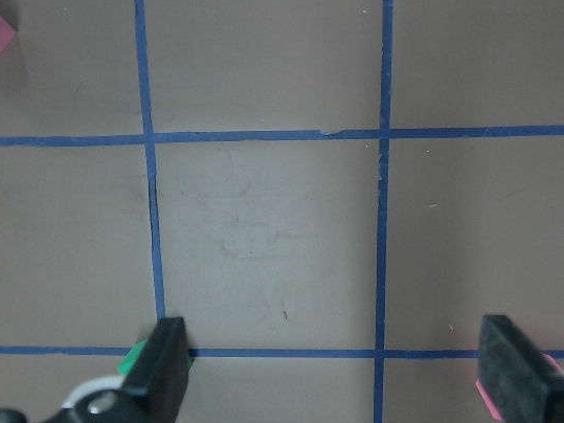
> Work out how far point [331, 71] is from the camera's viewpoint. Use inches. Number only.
18.7
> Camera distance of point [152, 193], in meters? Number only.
0.516
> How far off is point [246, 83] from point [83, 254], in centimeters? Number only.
25.5
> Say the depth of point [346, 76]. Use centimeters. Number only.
47.5
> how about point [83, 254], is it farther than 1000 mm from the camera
Nope.
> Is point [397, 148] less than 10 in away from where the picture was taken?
Nope.
